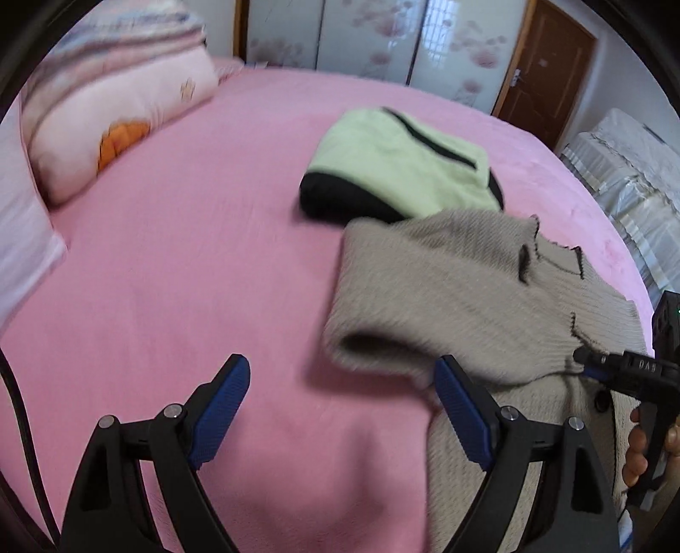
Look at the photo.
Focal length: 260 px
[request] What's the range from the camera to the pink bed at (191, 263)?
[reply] 235 millimetres
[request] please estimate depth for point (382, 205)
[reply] 265 millimetres
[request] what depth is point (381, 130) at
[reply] 362 millimetres
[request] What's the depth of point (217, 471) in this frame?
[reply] 136 millimetres
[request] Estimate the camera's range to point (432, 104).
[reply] 828 millimetres
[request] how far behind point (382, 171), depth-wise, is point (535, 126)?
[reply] 1456 millimetres
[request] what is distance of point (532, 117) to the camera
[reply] 1677 millimetres
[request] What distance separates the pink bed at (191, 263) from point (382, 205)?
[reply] 207 millimetres
